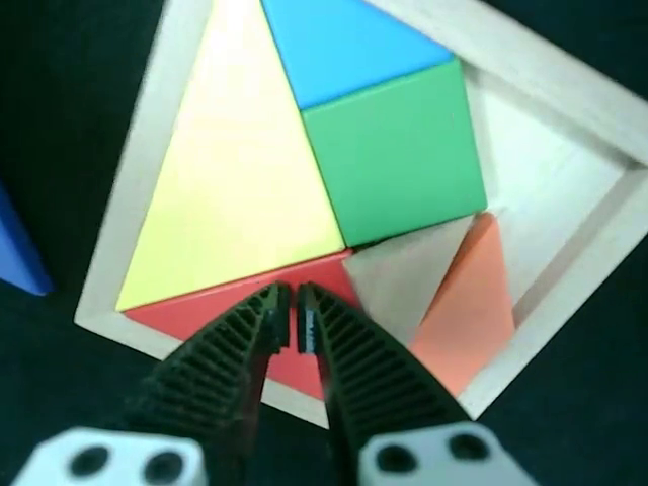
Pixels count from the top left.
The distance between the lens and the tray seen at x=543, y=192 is 0.118 m.
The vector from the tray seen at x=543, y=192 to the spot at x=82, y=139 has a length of 0.118 m.
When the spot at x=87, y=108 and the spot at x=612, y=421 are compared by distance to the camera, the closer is the spot at x=87, y=108.
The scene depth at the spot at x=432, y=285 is 0.122 m.
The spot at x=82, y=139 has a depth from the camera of 0.117 m.
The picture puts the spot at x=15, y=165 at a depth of 0.121 m.
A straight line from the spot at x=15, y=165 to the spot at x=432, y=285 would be 0.114 m long.
